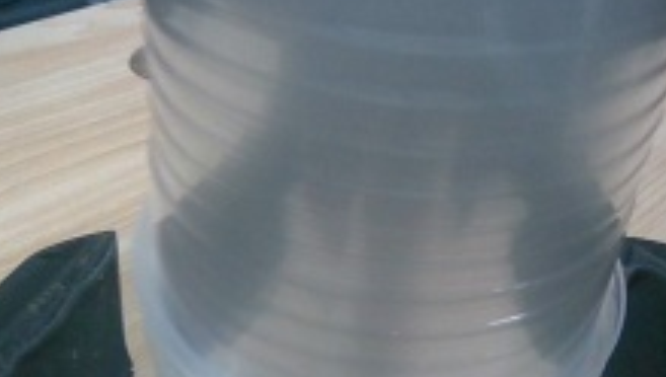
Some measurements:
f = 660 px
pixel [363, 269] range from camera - 7 centimeters
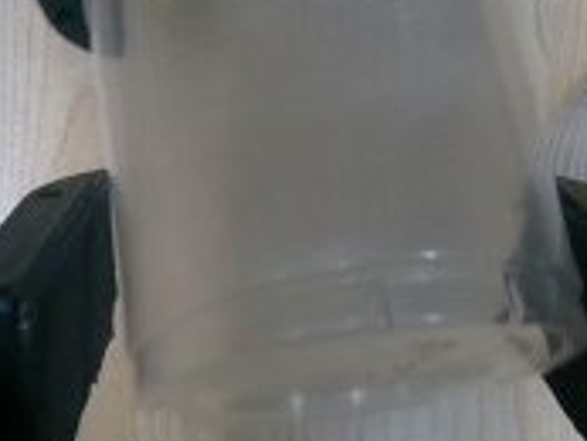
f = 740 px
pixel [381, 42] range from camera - 8 centimeters
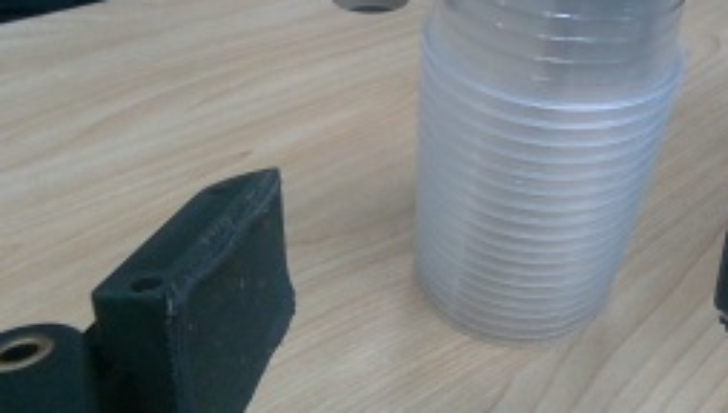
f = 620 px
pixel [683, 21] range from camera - 38 centimeters
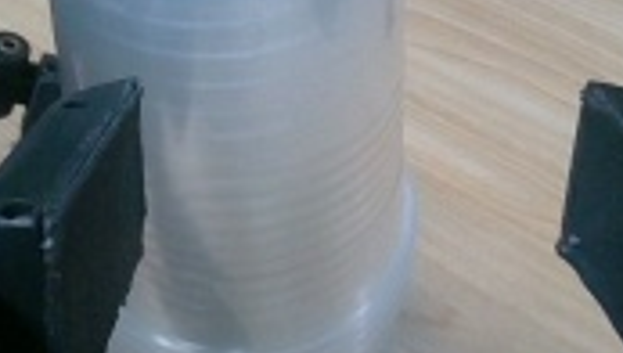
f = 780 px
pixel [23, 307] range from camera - 7 centimeters
